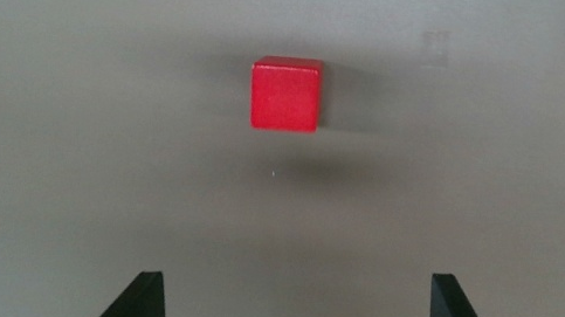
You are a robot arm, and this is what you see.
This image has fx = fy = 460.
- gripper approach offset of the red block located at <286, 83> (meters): 0.180
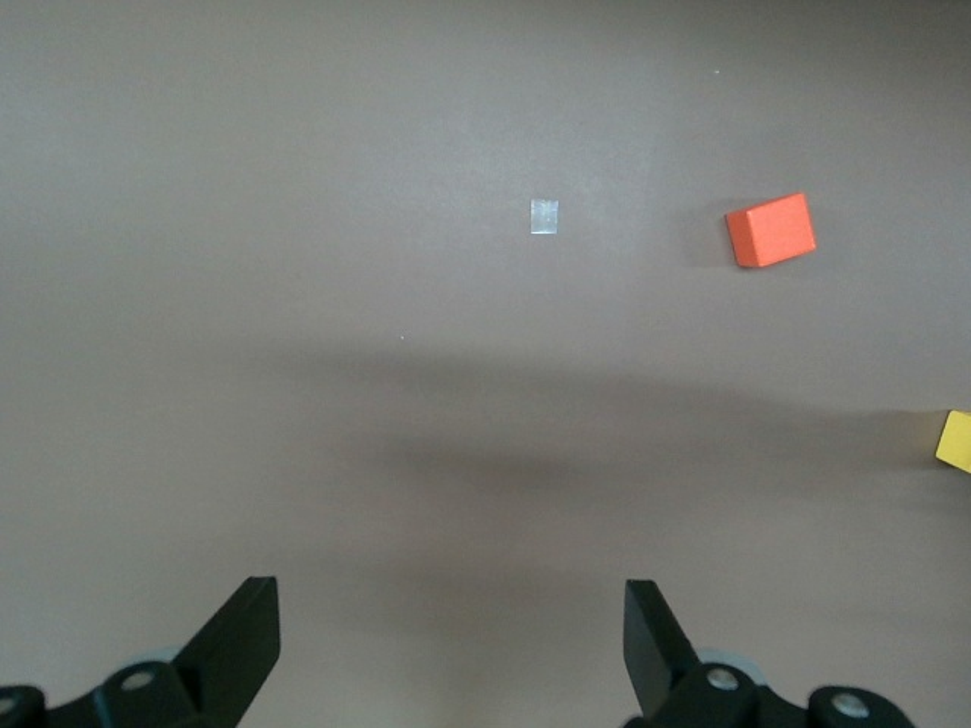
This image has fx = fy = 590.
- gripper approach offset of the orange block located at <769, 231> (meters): 0.337
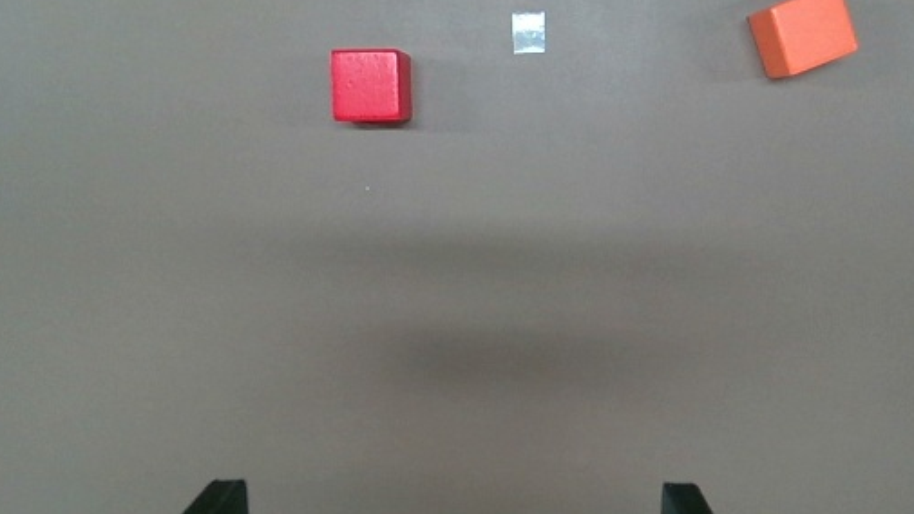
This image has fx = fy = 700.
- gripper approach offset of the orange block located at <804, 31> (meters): 0.329
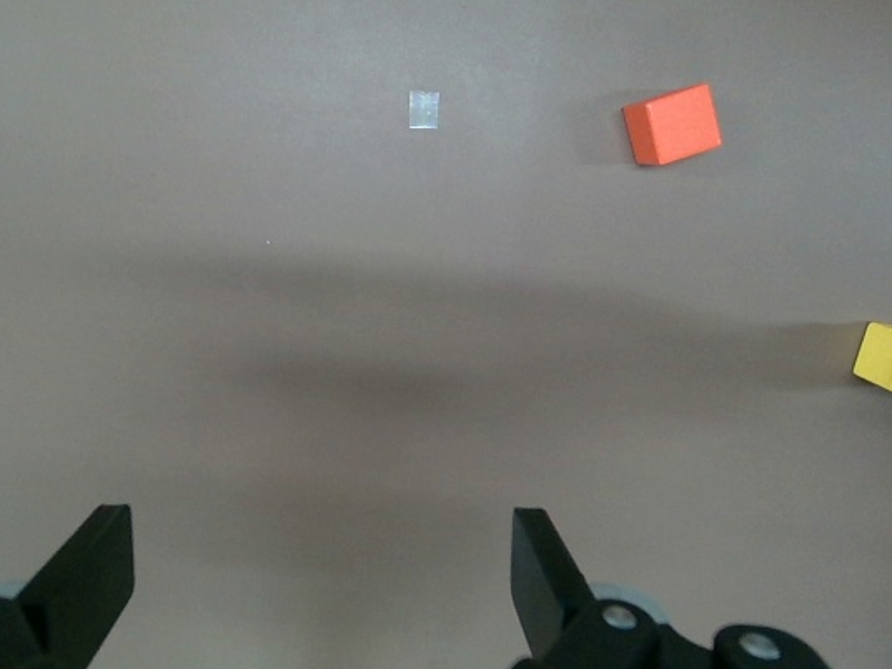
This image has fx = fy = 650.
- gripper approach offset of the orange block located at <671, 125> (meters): 0.337
